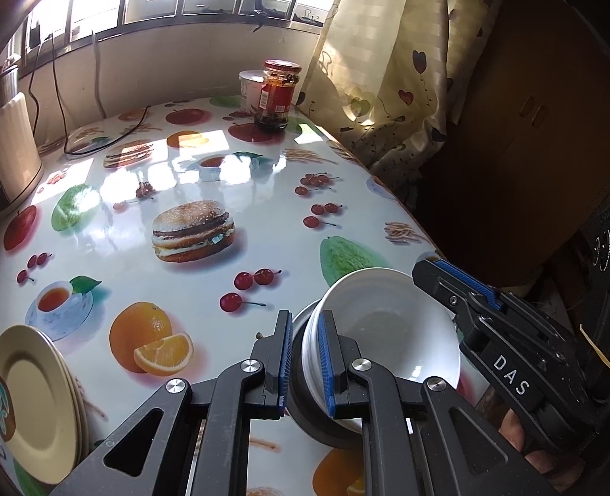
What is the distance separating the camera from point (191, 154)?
0.33 meters

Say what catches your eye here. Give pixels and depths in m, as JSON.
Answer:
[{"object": "table", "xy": [265, 236], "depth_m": 0.266}, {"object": "red-labelled jar", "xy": [276, 95], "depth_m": 0.360}, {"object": "white bowl", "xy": [388, 335], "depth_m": 0.149}, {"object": "curtain", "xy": [384, 69], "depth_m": 0.431}]

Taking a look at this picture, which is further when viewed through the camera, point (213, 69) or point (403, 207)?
point (213, 69)

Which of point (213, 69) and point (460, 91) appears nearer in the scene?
point (213, 69)

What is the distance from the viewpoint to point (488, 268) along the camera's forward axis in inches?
30.17

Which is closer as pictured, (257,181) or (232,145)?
(257,181)

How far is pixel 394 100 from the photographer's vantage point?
1.780 feet

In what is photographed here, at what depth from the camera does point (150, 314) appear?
18.0 cm

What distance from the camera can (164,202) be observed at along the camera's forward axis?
25.9 cm

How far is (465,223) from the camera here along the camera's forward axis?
2.669 ft

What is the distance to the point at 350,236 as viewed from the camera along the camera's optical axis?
0.30 metres

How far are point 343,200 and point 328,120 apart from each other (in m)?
0.34

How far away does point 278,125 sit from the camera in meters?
0.41

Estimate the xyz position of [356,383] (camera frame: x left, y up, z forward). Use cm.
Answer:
(-1.7, -4.5, 7.1)

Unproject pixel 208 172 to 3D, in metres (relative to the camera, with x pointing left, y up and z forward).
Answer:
(0.134, 0.105, 0.309)

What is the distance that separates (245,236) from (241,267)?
4.0cm

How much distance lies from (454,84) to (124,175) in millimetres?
1001

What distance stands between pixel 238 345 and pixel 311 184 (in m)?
0.24
